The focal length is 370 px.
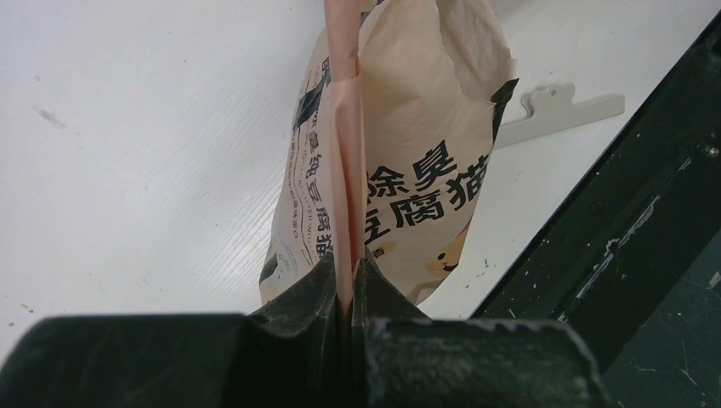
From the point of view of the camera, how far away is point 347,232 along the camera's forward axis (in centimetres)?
11.7

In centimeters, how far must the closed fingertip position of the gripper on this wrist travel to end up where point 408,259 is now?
8.3

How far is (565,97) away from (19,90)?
0.523m

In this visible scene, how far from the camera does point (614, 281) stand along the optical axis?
360mm

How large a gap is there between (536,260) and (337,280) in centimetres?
31.2

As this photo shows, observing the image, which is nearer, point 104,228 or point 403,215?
point 403,215

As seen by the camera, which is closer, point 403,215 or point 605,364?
point 403,215

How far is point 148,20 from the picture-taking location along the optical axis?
1.158 feet

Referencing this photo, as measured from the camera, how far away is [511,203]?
1.186 ft

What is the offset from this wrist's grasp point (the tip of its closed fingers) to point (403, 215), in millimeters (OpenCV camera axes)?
(24, -13, 41)

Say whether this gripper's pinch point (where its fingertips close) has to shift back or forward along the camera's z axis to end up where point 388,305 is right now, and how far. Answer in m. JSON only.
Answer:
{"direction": "back", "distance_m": 0.066}

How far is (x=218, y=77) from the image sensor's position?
35.4 cm

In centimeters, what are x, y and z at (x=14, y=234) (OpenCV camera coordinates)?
(-33.1, 2.4, 34.4)

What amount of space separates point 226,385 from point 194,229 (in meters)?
0.352

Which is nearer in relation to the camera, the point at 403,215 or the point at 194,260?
the point at 403,215

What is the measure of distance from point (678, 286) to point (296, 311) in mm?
434

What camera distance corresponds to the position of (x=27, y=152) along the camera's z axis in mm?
346

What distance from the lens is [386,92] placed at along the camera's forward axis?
0.443 feet

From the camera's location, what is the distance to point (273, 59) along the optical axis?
35.6 cm

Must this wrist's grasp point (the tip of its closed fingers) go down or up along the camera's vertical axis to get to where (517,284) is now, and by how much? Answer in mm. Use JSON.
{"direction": "down", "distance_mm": 58}

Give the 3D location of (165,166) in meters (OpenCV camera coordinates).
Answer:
(-0.191, -0.040, 0.350)

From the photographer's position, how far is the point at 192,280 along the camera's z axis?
349mm

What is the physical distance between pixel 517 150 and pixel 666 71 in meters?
0.175

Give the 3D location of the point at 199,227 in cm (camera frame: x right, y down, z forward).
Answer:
(-15.8, 1.8, 35.0)

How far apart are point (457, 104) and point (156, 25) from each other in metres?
0.340
